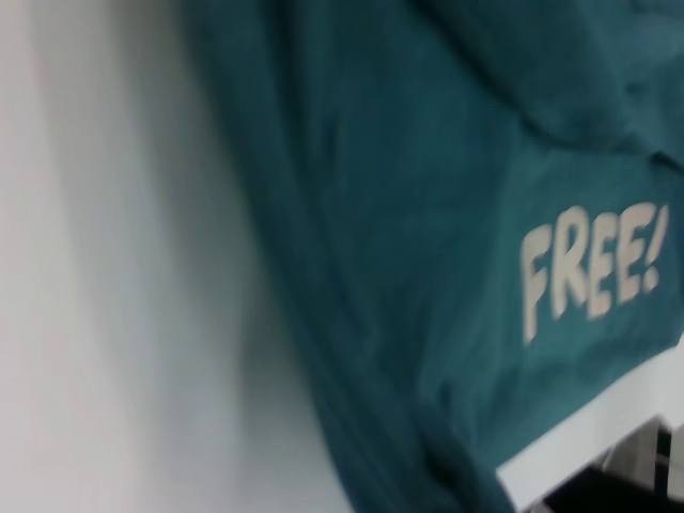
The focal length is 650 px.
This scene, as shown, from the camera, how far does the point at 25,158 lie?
8.16 inches

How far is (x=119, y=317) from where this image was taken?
0.771ft

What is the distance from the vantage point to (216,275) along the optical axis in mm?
259

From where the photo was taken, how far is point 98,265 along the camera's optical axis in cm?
22.8

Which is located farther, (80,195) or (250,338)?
(250,338)

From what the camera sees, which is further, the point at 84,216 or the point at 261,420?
the point at 261,420

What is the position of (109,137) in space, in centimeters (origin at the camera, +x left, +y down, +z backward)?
(7.7, -4.2, -22.3)

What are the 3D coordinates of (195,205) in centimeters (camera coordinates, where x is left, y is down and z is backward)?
(5.3, -2.1, -24.9)

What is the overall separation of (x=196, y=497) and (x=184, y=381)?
0.050 meters

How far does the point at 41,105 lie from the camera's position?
0.208m

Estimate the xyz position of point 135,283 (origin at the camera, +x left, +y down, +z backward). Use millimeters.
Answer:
(72, 9, -237)

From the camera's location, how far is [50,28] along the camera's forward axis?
206mm

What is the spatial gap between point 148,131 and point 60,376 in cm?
9.0

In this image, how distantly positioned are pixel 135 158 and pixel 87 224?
0.029 metres

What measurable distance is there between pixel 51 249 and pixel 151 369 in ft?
0.193

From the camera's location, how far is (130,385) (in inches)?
9.52

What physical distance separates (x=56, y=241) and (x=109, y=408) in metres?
0.064

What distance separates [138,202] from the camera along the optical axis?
234 mm

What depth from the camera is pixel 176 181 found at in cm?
24.2

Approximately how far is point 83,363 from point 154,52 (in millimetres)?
112
